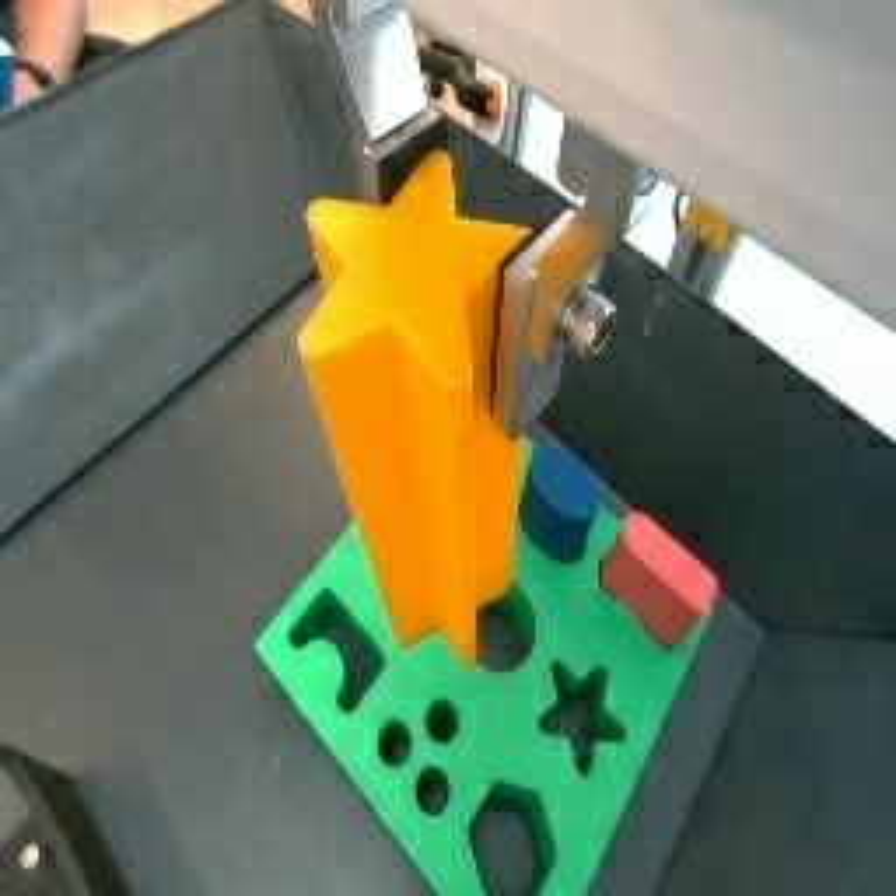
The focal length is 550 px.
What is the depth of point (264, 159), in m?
0.557
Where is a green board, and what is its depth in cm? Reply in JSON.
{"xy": [432, 743], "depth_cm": 34.4}
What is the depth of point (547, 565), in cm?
39.9
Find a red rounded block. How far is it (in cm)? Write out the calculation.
Pixel: (645, 572)
Edge pixels: (627, 604), (681, 550)
Size in the image = sqrt((681 - 627)**2 + (604 - 550)**2) = 76 px
Real size ~ 4.9 cm
Distance from the camera = focal length * real size / size in the image = 550 * 4.9 / 76 = 35.5 cm
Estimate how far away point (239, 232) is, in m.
0.546
